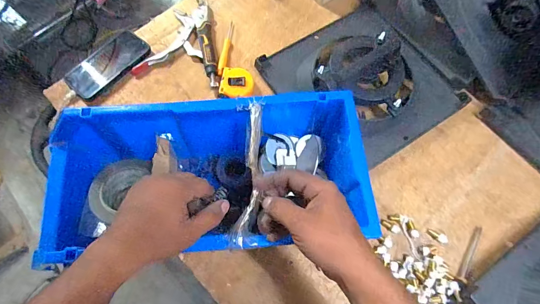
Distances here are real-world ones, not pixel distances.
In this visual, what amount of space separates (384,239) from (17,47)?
165.7 centimetres

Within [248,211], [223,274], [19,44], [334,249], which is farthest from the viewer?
[19,44]

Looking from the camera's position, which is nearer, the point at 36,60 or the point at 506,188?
the point at 506,188

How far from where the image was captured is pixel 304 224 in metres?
0.30

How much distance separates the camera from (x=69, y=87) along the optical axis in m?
0.61

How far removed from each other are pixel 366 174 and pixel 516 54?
42.0 cm

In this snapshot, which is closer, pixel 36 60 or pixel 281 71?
pixel 281 71

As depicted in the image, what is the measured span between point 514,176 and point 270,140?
45.4cm

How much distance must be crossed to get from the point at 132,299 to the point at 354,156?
112.2 centimetres

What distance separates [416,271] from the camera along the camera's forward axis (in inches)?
21.33

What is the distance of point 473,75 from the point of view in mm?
661

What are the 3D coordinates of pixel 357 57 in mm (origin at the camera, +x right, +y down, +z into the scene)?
(155, -170, 601)

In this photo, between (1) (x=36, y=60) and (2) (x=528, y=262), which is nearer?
(2) (x=528, y=262)

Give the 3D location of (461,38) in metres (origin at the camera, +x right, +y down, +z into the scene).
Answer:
(0.352, -0.210, 0.632)

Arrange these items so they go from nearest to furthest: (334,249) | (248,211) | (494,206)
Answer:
(334,249) < (248,211) < (494,206)

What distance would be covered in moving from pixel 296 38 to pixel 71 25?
1.34 m

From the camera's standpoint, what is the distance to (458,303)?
1.688 ft

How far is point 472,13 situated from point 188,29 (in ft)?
1.79

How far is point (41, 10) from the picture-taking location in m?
1.49

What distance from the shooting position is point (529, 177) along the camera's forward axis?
62.1cm

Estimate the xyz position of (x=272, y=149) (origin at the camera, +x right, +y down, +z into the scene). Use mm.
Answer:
(4, -4, 536)

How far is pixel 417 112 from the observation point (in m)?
0.63

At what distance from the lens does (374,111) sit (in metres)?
0.60
